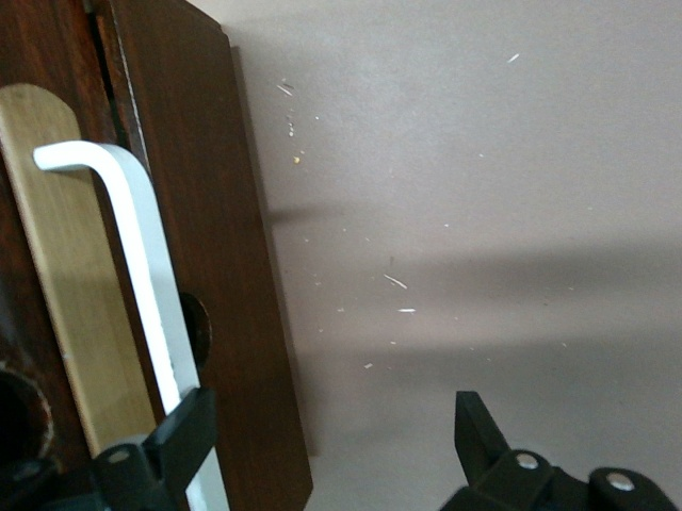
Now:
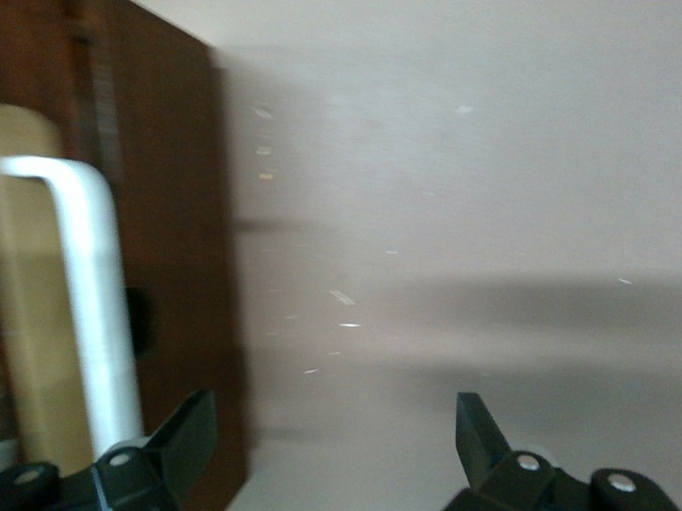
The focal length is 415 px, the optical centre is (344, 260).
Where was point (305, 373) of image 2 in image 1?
[363, 367]
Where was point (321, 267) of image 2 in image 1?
[369, 251]
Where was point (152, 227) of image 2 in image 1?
[193, 224]
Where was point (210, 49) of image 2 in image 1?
[223, 25]
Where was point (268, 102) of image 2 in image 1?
[290, 78]
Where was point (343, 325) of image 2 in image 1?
[398, 311]
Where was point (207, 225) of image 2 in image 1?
[243, 219]
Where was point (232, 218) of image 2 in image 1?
[269, 210]
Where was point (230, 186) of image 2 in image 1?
[259, 176]
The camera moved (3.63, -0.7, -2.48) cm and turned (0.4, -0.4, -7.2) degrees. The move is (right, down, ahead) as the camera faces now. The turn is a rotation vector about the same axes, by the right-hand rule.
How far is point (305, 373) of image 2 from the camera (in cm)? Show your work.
Match in image 1: (363, 367)
Lens distortion: small
With the camera's turn undone = (363, 367) rotated by (-0.4, 0.4, 7.2) degrees = (352, 372)
Shift in x = 352 - 305 = 47 px
Pixels from centre = 352 - 344 = 8 px
Depth = (focal length * move right - pixels from centre * move ahead) / shift = (415 * 3.63 - 8 * (-2.48)) / 47 = (1506.45 - (-19.84)) / 47 = 1526.29 / 47 = 32.5 cm
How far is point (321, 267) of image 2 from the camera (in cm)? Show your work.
Match in image 1: (369, 251)
Lens distortion: small
With the camera's turn undone = (369, 251) rotated by (-0.4, 0.4, 7.2) degrees = (373, 257)
Shift in x = 373 - 321 = 52 px
Pixels from centre = 373 - 344 = 29 px
Depth = (focal length * move right - pixels from centre * move ahead) / shift = (415 * 3.63 - 29 * (-2.48)) / 52 = (1506.45 - (-71.92)) / 52 = 1578.37 / 52 = 30.4 cm
